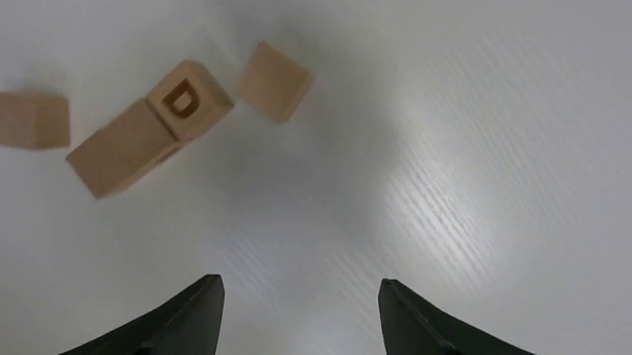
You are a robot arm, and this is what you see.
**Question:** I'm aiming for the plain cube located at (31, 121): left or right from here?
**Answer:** Confirmed: left.

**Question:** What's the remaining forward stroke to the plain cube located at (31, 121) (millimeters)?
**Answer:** 114 mm more.

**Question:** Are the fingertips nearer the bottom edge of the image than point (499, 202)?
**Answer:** Yes.

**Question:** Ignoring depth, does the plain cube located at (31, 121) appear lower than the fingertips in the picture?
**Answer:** No.

